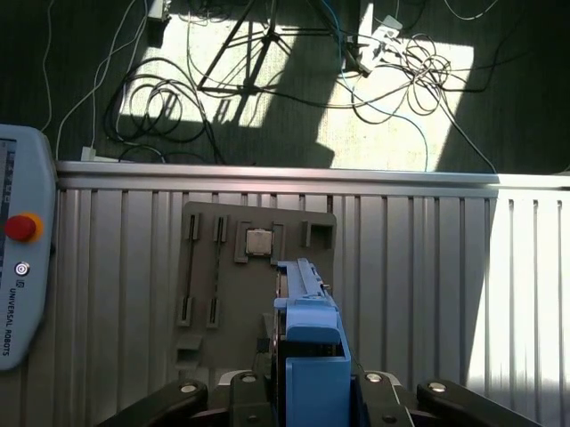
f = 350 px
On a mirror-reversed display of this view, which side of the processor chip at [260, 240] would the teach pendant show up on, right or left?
Right.
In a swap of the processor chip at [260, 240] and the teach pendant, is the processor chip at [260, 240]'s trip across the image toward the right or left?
Left.
